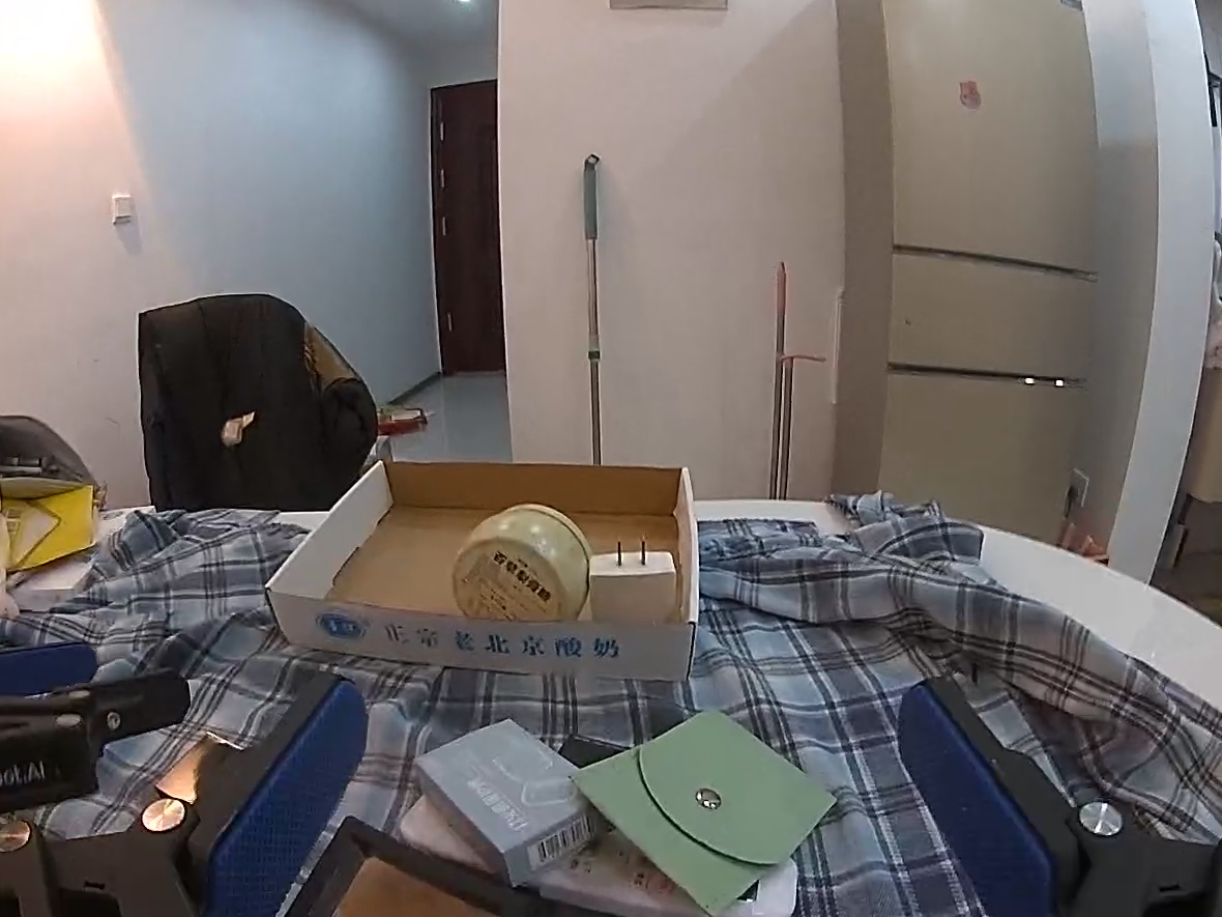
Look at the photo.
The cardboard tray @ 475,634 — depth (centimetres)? Approximately 31.3 cm.
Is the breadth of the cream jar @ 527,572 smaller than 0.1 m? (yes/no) yes
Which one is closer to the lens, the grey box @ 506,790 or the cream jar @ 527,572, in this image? That's the grey box.
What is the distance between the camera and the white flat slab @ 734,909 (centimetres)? It's 17.4 cm away.
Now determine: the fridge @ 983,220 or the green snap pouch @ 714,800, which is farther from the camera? The fridge is the farther one.
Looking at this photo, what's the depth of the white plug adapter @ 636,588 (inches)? 13.0 in.
